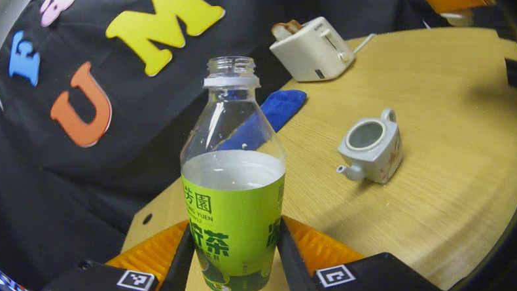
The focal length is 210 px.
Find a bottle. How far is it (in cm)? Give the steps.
Position in the image: (233, 151)
Opposite edges: (182, 175), (284, 175)
Apparent span = 284 - 182 = 102 px
Actual span: about 4.9 cm
Depth = focal length * actual span / apparent span = 210 * 4.9 / 102 = 10.1 cm
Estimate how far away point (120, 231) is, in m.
0.732
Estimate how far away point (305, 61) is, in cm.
45.9
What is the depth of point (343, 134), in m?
0.293
